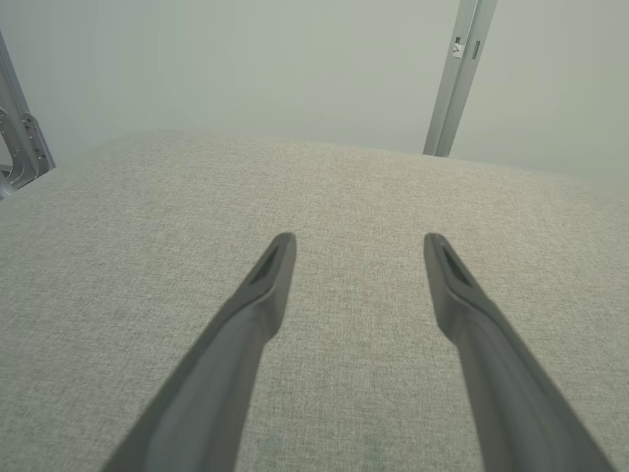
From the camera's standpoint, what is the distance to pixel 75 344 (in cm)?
19.6

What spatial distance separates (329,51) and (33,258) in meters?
0.616

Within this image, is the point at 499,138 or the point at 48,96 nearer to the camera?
the point at 499,138

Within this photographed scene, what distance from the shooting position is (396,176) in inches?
14.43

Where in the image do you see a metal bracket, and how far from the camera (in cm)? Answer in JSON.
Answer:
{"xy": [22, 141], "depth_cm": 81.3}

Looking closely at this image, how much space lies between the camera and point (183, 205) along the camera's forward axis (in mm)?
303

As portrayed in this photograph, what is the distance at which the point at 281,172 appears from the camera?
0.359 metres

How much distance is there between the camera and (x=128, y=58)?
71.3cm

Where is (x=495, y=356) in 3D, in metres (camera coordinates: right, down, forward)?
(0.038, 0.025, 0.063)

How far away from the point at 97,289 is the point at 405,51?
67.1 centimetres

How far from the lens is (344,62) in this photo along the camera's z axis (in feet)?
2.163

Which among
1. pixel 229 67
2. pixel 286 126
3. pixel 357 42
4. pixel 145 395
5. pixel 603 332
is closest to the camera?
pixel 145 395

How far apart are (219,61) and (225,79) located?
3.7 centimetres

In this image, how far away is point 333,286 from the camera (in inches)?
9.01

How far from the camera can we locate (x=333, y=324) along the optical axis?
206 mm

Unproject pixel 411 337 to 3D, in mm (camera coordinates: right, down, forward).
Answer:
(62, 65, 199)

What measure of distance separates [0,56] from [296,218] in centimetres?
89.3

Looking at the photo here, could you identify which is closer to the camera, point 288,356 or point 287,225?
point 288,356
